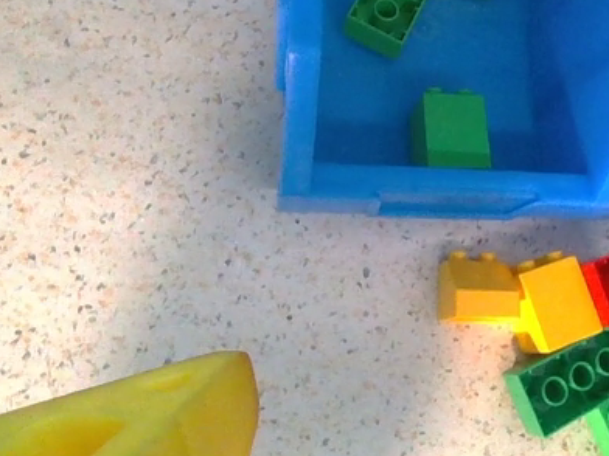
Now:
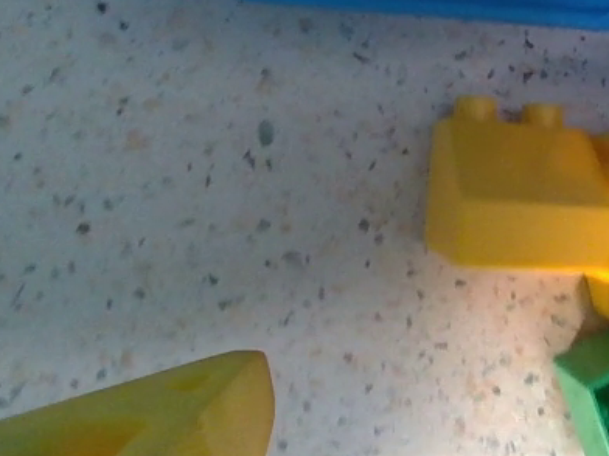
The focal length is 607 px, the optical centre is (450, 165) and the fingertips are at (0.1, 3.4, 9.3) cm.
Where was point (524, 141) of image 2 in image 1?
[480, 267]
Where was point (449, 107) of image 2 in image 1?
[446, 256]
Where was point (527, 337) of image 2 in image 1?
[489, 366]
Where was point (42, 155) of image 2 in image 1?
[273, 285]
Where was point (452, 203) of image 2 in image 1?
[452, 293]
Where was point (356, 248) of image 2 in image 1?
[407, 324]
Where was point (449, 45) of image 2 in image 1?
[444, 229]
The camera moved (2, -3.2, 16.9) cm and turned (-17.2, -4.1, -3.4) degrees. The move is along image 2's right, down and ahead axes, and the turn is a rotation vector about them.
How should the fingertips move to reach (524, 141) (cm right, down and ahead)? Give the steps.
Match in image 1: (480, 267)
Lens distortion: too large to triangulate
Estimated depth ≈ 12.5 cm
Right of the camera = (x − centre x) × depth / focal length = (524 − 450) × 12.5 / 607 = 1.5 cm
Down from the camera = (y − centre y) × depth / focal length = (141 − 165) × 12.5 / 607 = -0.5 cm
From the fingertips = (right, down, depth) − fingertips = (1.5, -0.5, 12.5) − (0.1, 3.4, 9.3) = (1.4, -3.9, 3.2) cm
Would the fingertips close on that exact spot? no
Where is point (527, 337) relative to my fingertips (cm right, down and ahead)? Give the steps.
Match in image 1: (489, 366)
Lens distortion: small
Without the rotation = (489, 366) rotated by (17.2, 4.1, 3.4) degrees = (524, 181)
Disparity in y = 181 − 337 = -156 px
Pixels from centre = 181 − 165 = 16 px
Depth = (focal length × move down − pixels from centre × move ahead) / disparity = (607 × (-3.2) − 16 × 16.9) / (-156) = (-1942.4 − 270.4) / (-156) = -2212.8 / (-156) = 14.2 cm
Right of the camera = (x − centre x) × depth / focal length = (527 − 450) × 14.2 / 607 = 1.8 cm
Down from the camera = (y − centre y) × depth / focal length = (337 − 165) × 14.2 / 607 = 4.0 cm
From the fingertips = (right, down, depth) − fingertips = (1.8, 4.0, 14.2) − (0.1, 3.4, 9.3) = (1.7, 0.6, 4.9) cm
Would the fingertips close on that exact spot? no
